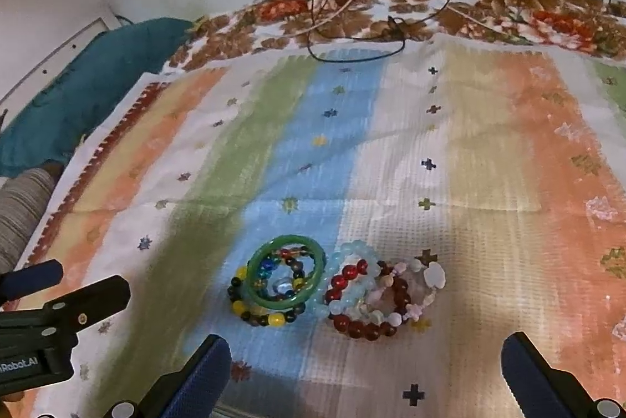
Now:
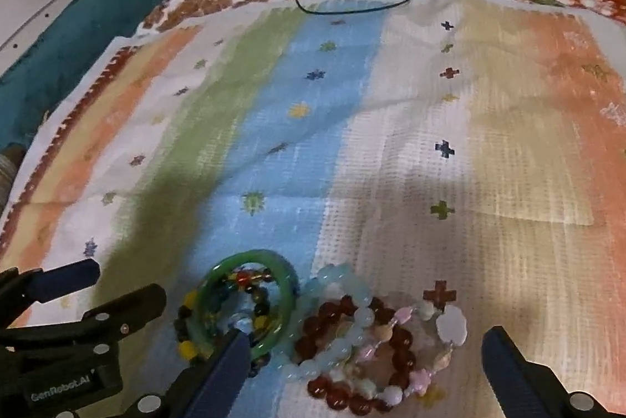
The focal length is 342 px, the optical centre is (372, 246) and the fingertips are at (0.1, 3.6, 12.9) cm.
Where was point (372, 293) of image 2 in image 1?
[379, 258]
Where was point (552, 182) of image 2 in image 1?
[508, 183]
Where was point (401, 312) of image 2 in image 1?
[398, 266]
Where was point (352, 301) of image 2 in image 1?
[365, 263]
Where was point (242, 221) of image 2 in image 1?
[281, 218]
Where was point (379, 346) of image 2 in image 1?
[384, 290]
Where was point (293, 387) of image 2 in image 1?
[322, 325]
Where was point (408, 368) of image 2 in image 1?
[405, 303]
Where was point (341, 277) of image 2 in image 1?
[357, 248]
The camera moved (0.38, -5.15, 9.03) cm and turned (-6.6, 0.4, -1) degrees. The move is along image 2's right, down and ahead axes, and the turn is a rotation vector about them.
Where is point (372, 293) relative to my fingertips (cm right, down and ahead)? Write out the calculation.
Same point in image 1: (379, 258)
Lens distortion: small
With the camera's turn undone = (379, 258) rotated by (6.6, -0.4, 1) degrees = (377, 219)
Disparity in y = 219 - 293 = -74 px
Pixels from centre = 219 - 246 = -27 px
Depth = (focal length × move down - pixels from centre × move ahead) / disparity = (342 × (-5.15) - (-27) × 9.03) / (-74) = (-1761.3 - (-243.81)) / (-74) = -1517.49 / (-74) = 20.5 cm
Right of the camera = (x - centre x) × depth / focal length = (372 - 372) × 20.5 / 342 = 0.0 cm
Down from the camera = (y - centre y) × depth / focal length = (293 - 246) × 20.5 / 342 = 2.8 cm
Offset = (right, down, depth) - fingertips = (0.0, 2.8, 20.5) - (0.1, 3.6, 12.9) = (-0.1, -0.8, 7.6) cm
Between the fingers? no
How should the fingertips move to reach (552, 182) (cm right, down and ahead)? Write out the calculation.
Same point in image 1: (508, 183)
Lens distortion: too large to triangulate
Depth by eye ≈ 23.0 cm
Right of the camera ≈ 13.7 cm
Down from the camera ≈ -4.9 cm
Offset = (right, down, depth) - fingertips = (13.7, -4.9, 23.0) - (0.1, 3.6, 12.9) = (13.6, -8.5, 10.1) cm
Between the fingers? no
